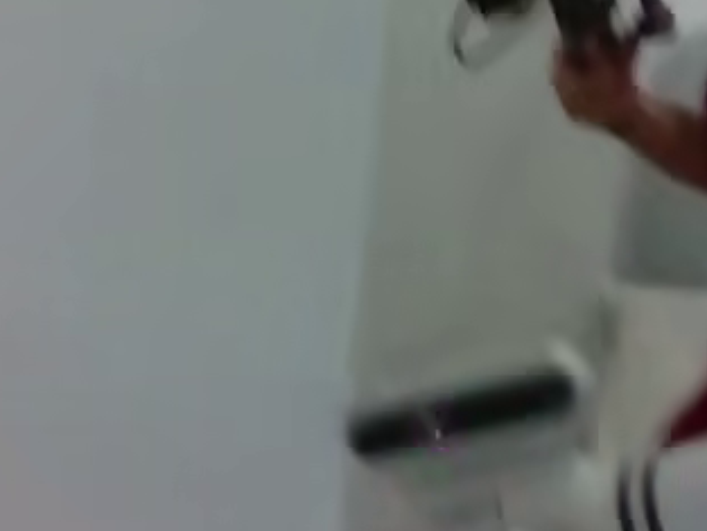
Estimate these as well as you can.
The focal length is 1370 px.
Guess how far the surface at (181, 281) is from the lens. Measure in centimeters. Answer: approximately 85.8cm
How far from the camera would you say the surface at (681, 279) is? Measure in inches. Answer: approximately 75.4in
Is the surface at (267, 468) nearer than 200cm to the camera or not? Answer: yep
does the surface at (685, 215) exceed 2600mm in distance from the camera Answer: nope
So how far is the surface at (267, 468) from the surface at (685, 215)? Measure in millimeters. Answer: approximately 1185mm
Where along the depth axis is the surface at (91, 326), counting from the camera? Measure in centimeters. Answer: approximately 85.3cm
